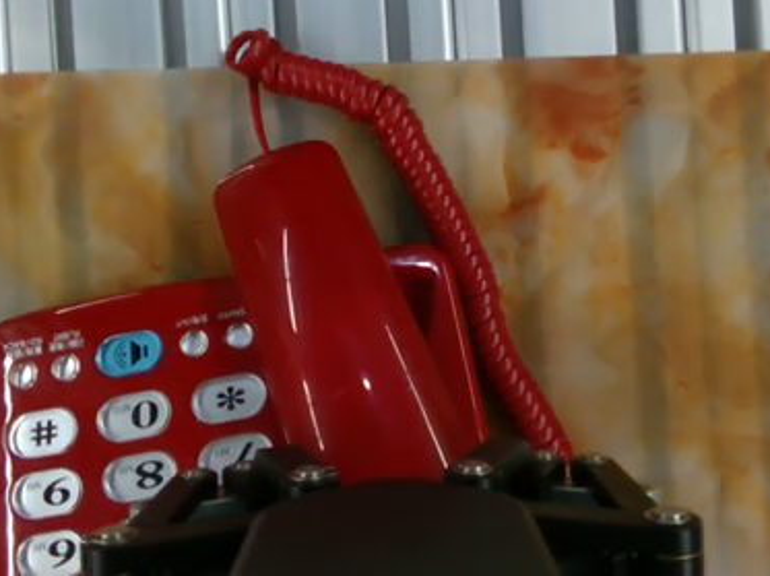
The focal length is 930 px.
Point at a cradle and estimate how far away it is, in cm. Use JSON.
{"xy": [426, 292], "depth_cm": 30.4}
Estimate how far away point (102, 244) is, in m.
0.33
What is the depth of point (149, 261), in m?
0.33
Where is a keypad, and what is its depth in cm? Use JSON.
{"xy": [124, 432], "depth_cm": 29.7}
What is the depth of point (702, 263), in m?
0.33
